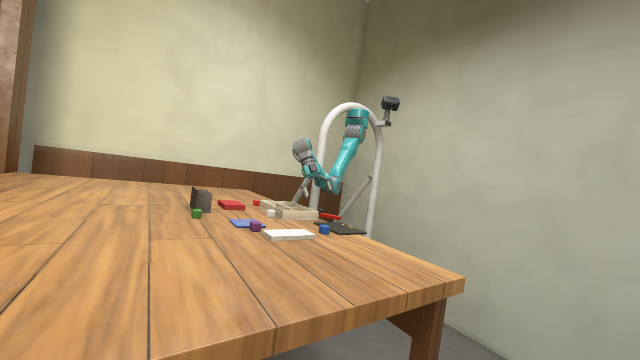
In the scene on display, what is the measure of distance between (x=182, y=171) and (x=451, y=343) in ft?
7.388

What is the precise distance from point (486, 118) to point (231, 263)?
6.222ft

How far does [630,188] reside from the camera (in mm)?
1178

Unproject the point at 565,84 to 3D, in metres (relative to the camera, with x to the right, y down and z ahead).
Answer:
(1.388, -0.540, 1.402)

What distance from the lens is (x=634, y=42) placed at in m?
1.212

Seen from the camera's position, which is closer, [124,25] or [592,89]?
[592,89]

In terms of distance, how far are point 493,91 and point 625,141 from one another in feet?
2.335

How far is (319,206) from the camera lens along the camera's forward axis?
2.738 m

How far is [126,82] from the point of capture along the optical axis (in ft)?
5.636

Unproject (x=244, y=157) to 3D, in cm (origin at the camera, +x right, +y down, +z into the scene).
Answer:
(-67.9, -20.2, 222.9)

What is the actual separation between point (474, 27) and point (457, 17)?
199mm

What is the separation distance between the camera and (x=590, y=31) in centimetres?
134.0

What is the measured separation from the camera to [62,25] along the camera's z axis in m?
1.521

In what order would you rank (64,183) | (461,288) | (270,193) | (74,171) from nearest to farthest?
1. (461,288)
2. (64,183)
3. (74,171)
4. (270,193)

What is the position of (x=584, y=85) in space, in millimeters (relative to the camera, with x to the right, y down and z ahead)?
(1429, -510, 1339)

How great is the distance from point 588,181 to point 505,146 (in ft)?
1.428

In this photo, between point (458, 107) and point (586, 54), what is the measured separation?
679mm

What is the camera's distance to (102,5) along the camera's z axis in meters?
1.613

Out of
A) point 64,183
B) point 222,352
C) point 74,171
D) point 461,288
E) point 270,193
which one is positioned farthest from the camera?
point 270,193

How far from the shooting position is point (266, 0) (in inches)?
86.83

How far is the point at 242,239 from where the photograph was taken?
26.84 inches

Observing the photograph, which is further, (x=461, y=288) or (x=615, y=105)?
(x=615, y=105)

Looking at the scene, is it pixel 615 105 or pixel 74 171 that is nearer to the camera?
pixel 615 105
